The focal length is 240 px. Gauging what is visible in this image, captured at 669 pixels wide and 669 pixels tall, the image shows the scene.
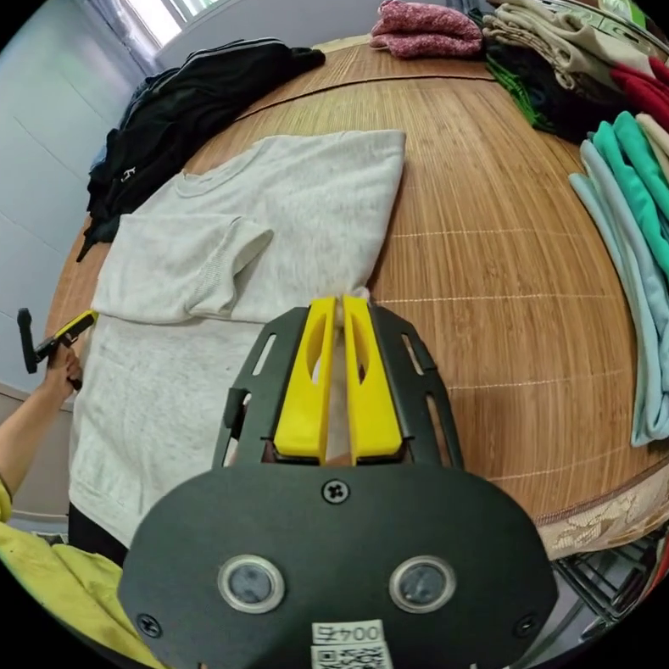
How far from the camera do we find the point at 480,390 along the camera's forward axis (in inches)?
6.22

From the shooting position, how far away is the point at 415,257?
0.206 m

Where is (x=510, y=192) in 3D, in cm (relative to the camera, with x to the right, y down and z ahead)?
(20.0, -15.6, 19.0)

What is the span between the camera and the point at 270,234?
9.69 inches

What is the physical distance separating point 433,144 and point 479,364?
11.58 inches

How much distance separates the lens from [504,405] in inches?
5.83

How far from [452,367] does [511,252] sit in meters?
0.127

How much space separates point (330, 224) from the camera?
207 millimetres

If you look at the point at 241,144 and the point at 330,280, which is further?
the point at 241,144

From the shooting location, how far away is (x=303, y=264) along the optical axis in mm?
205

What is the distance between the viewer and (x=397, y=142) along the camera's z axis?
21.7 centimetres

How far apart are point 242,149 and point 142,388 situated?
485mm

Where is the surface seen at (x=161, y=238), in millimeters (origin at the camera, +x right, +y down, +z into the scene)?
(-314, -164, 336)

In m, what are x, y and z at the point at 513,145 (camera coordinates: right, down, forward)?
(0.254, -0.261, 0.203)

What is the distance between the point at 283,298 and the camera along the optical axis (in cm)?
21.0

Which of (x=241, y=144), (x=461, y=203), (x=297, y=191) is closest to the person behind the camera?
(x=461, y=203)

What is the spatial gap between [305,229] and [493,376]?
21.2 centimetres

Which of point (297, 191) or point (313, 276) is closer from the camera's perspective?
point (313, 276)

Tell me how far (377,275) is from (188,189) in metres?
0.465

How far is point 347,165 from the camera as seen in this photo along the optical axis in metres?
0.235

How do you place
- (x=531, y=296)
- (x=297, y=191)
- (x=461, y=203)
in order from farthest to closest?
(x=297, y=191)
(x=461, y=203)
(x=531, y=296)

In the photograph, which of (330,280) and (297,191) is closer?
(330,280)

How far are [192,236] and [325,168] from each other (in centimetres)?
22.0
